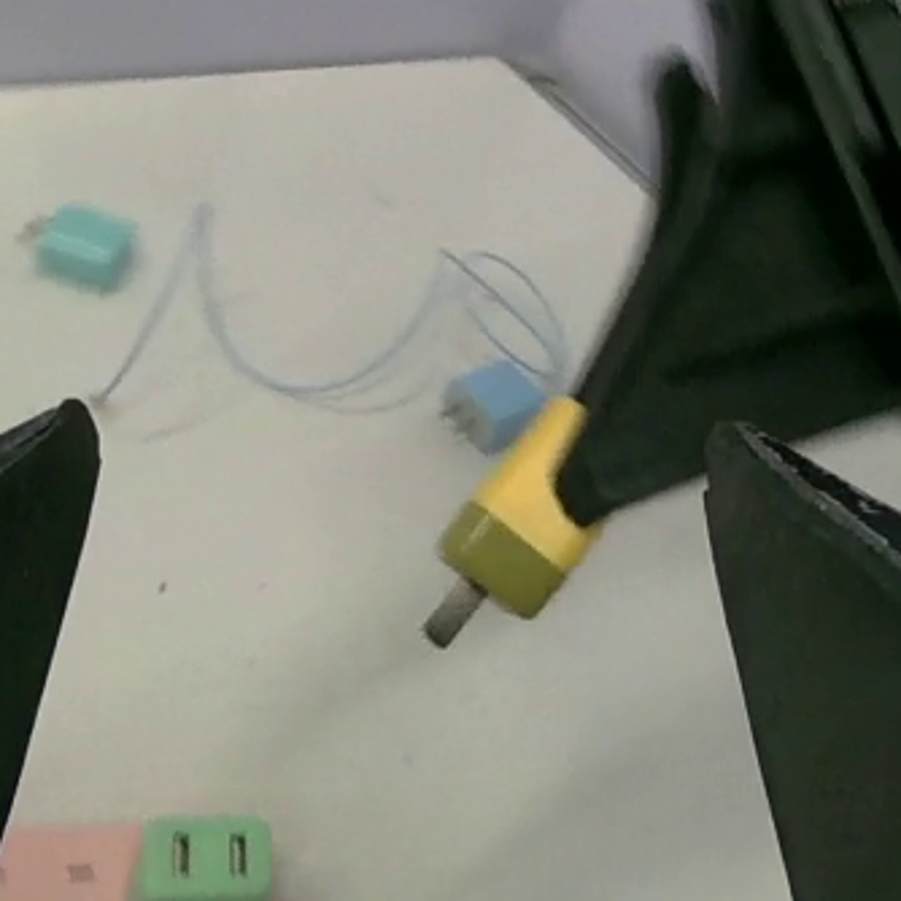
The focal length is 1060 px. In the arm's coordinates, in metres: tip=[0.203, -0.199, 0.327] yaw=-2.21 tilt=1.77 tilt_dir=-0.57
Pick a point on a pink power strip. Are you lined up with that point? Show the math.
Pink power strip: pixel (57, 888)
Spot straight below the gripper: below the image
Offset right in the image ≈ -0.028 m
Offset up in the image ≈ 0.046 m
Image right, in the arm's axes = (cos(yaw), sin(yaw)) = (cos(-2.21), sin(-2.21)) = (-0.597, -0.803)
Image up, in the arm's axes = (-sin(yaw), cos(yaw)) = (0.803, -0.597)
Move = offset right × image right + offset up × image up = -0.028 × (-0.597, -0.803) + 0.046 × (0.803, -0.597) = (0.054, -0.005) m
Target = tip + move = (0.203, -0.199) + (0.054, -0.005) = (0.257, -0.204) m
Length of the move = √(0.054² + (-0.005)²) = 0.054 m
Lined up (within 0.02 m)? 0.054 ≥ 0.02, so no
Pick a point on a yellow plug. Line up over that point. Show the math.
Yellow plug: pixel (513, 543)
Spot straight below the gripper: below the image
Offset right in the image ≈ 0.043 m
Offset up in the image ≈ 0.038 m
Image right, in the arm's axes = (cos(yaw), sin(yaw)) = (cos(-2.21), sin(-2.21)) = (-0.597, -0.803)
Image up, in the arm's axes = (-sin(yaw), cos(yaw)) = (0.803, -0.597)
Move = offset right × image right + offset up × image up = 0.043 × (-0.597, -0.803) + 0.038 × (0.803, -0.597) = (0.005, -0.057) m
Target = tip + move = (0.203, -0.199) + (0.005, -0.057) = (0.208, -0.256) m
Length of the move = √(0.005² + (-0.057)²) = 0.057 m
Lined up before the move (within 0.02 m)? 0.057 ≥ 0.02, so no
